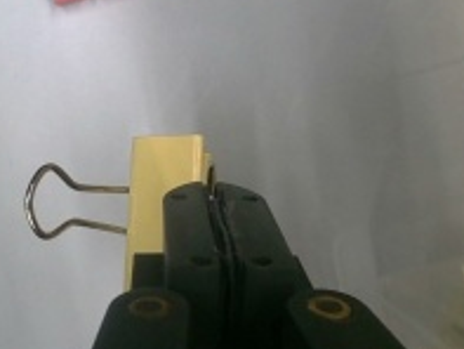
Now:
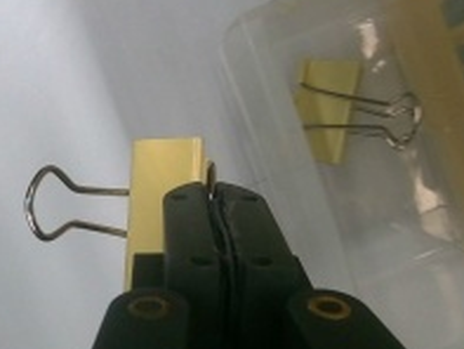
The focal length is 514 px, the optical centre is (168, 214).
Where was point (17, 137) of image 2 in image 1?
[78, 305]
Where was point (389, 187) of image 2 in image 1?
out of view
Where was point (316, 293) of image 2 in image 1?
on the gripper
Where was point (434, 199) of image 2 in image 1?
out of view
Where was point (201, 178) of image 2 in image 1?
on the gripper
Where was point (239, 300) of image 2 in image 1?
on the gripper
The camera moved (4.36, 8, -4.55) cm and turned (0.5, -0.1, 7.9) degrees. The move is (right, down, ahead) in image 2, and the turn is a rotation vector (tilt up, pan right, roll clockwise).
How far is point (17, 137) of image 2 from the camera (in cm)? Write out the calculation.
In image 1: (78, 305)
Lens distortion: small
Corrected for the turn = (78, 305) rotated by (-0.5, 0.1, -7.9) degrees = (92, 321)
Shift in y = 321 - 137 = 184 px
Pixels from centre = 321 - 214 = 107 px
Depth = (focal length * move down - pixels from centre * move ahead) / shift = (514 * 8 - 107 * (-4.55)) / 184 = (4112 - (-486.85)) / 184 = 4598.85 / 184 = 25.0 cm
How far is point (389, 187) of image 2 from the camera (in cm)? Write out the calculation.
In image 1: out of view, so can't triangulate
Estimated depth ≈ 25.3 cm
